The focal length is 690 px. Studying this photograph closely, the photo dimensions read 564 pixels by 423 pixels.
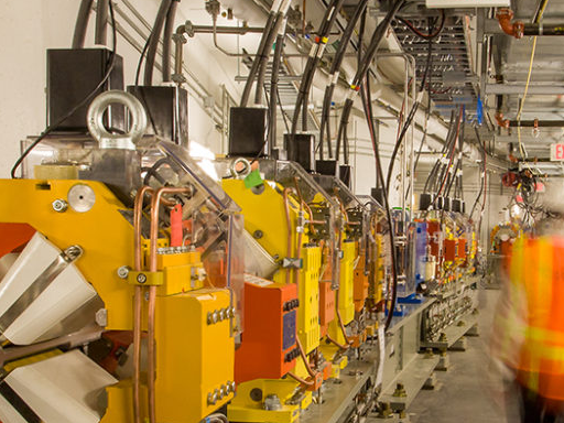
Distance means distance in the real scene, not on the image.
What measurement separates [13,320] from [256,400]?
3.66 feet

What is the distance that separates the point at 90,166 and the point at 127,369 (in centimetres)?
39

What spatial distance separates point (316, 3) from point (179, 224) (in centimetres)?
331

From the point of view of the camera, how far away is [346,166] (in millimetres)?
3634

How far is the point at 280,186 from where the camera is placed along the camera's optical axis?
233 centimetres

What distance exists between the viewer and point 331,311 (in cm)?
253

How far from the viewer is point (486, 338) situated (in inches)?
374

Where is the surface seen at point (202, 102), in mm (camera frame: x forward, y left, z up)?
(4357, 476, 654)

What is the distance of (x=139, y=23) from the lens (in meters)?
3.43

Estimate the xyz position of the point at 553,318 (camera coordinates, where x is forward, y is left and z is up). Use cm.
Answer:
(293, -121, -48)

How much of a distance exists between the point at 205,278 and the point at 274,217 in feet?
2.65

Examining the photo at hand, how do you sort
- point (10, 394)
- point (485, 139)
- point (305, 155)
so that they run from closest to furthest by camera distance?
point (10, 394) → point (305, 155) → point (485, 139)

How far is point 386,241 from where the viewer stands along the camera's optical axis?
12.4ft

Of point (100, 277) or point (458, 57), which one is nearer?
point (100, 277)

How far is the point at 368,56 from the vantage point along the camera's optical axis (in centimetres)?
377

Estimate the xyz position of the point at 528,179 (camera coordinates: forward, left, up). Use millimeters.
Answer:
(11021, -4051, 540)

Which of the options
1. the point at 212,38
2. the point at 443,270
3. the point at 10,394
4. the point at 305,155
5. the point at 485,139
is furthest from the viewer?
the point at 485,139

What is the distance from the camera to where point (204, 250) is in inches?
63.5

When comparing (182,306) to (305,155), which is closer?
(182,306)

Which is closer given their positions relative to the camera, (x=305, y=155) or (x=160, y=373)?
(x=160, y=373)

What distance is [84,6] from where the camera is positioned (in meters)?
1.73

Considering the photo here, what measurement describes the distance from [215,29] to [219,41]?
121cm

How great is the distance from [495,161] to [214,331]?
48.6 feet
